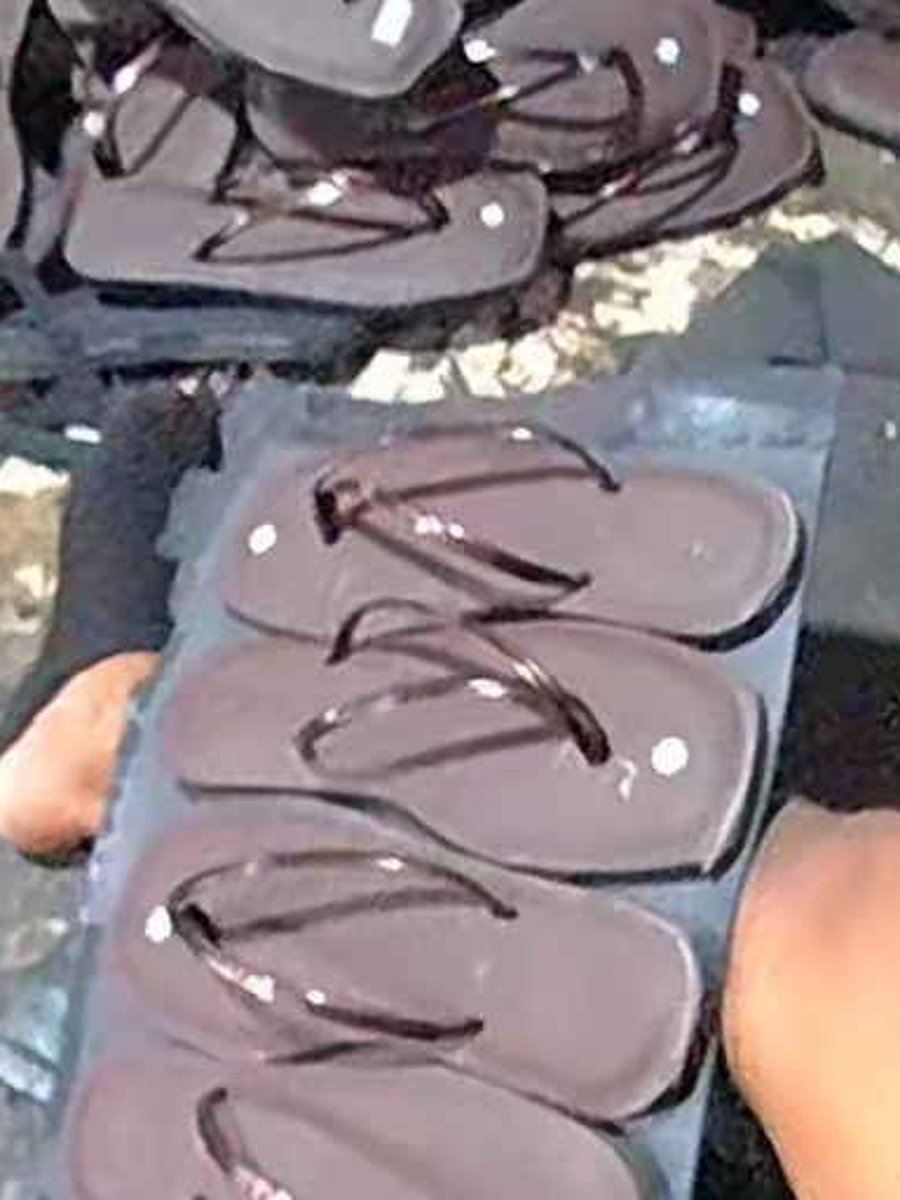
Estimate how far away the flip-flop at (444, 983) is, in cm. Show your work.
Endpoints: (116, 913), (703, 1014)
Actual size ≈ 21.6 cm
Size in pixels = √((703 − 116)² + (1014 − 913)²) = 596 px
Focal length ≈ 1520 px
Distance = focal length × actual size / size in pixels = 1520 × 21.6 / 596 = 55.1 cm
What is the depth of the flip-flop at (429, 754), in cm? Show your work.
Endpoints: (189, 671), (764, 790)
Actual size ≈ 22.3 cm
Size in pixels = √((764 − 189)² + (790 − 671)²) = 587 px
Distance = focal length × actual size / size in pixels = 1520 × 22.3 / 587 = 57.7 cm
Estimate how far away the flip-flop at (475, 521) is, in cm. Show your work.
Endpoints: (239, 529), (802, 536)
Actual size ≈ 22.7 cm
Size in pixels = √((802 − 239)² + (536 − 529)²) = 563 px
Distance = focal length × actual size / size in pixels = 1520 × 22.7 / 563 = 61.3 cm
